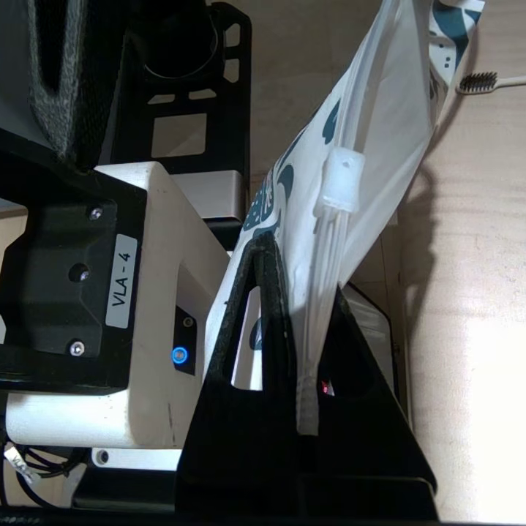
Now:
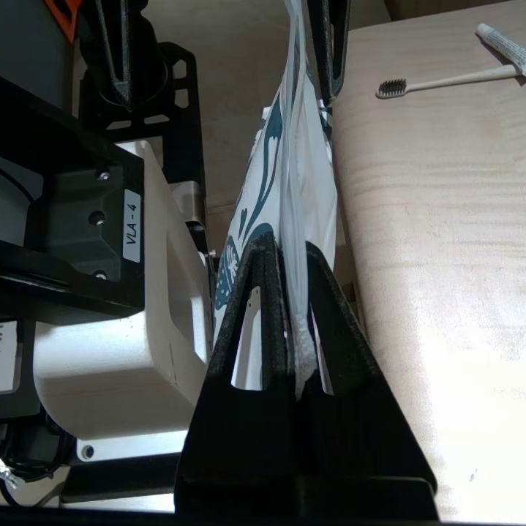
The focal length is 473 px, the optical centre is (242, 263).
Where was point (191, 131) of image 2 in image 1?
[238, 108]
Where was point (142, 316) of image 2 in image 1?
[124, 395]
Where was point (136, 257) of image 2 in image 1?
[123, 322]
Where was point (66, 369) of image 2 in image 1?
[39, 439]
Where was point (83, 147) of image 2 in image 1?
[66, 184]
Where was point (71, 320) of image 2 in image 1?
[42, 394]
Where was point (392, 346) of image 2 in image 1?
[437, 410]
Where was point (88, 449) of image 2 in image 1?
[102, 454]
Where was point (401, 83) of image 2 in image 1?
[490, 78]
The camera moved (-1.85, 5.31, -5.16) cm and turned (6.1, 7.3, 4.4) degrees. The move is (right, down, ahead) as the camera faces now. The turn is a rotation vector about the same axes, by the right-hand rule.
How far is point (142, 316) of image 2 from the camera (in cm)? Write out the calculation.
Same point in image 1: (124, 395)
Lens distortion: small
With the camera's turn undone = (124, 395) rotated by (-6.1, -7.3, -4.4) degrees = (65, 470)
Shift in y = 470 - 316 = 154 px
Pixels from centre = 470 - 263 = 207 px
Depth = (focal length * move down - pixels from centre * move ahead) / shift = (473 * 5.31 - 207 * (-5.16)) / 154 = (2511.63 - (-1068.12)) / 154 = 3579.75 / 154 = 23.2 cm
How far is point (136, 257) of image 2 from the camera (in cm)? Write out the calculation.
Same point in image 1: (123, 322)
Lens distortion: small
With the camera's turn undone = (123, 322) rotated by (-6.1, -7.3, -4.4) degrees = (60, 390)
Shift in y = 390 - 257 = 133 px
Pixels from centre = 390 - 263 = 127 px
Depth = (focal length * move down - pixels from centre * move ahead) / shift = (473 * 5.31 - 127 * (-5.16)) / 133 = (2511.63 - (-655.32)) / 133 = 3166.95 / 133 = 23.8 cm
